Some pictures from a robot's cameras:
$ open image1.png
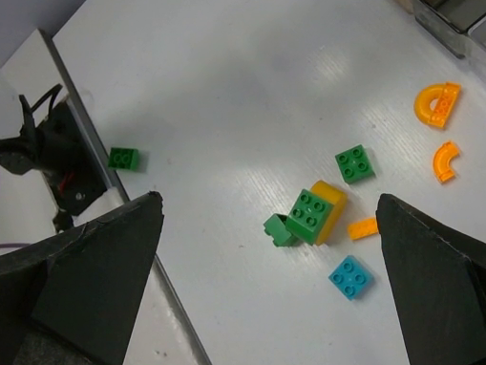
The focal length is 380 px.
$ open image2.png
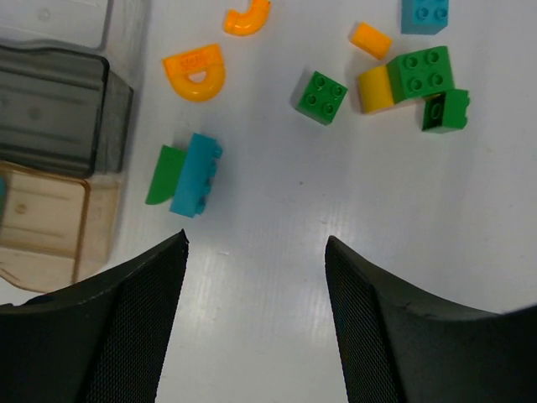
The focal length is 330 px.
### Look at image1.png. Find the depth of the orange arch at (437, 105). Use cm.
38.7 cm.

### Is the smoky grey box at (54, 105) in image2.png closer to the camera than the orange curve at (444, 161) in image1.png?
Yes.

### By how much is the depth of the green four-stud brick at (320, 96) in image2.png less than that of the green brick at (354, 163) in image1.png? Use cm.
13.1 cm.

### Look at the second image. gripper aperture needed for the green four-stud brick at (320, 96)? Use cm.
3.2 cm.

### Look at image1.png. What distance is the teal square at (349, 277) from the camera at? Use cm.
37.7 cm.

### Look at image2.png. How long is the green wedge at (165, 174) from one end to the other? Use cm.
4.4 cm.

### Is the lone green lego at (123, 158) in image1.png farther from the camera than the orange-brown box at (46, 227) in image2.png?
Yes.

